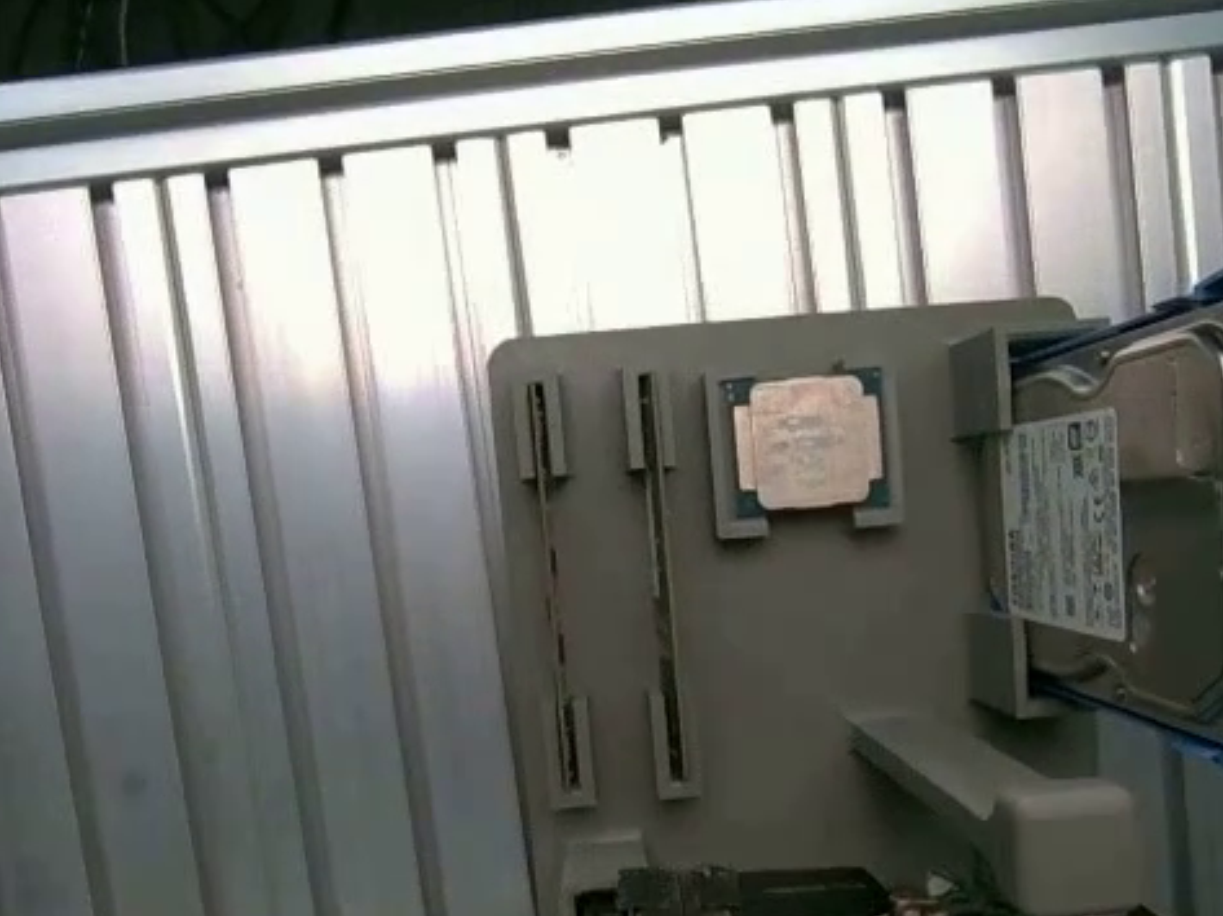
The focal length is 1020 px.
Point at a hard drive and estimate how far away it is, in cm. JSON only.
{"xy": [1172, 565], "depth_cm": 24.2}
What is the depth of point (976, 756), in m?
0.299
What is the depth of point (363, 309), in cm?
35.8
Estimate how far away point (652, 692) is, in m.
0.354
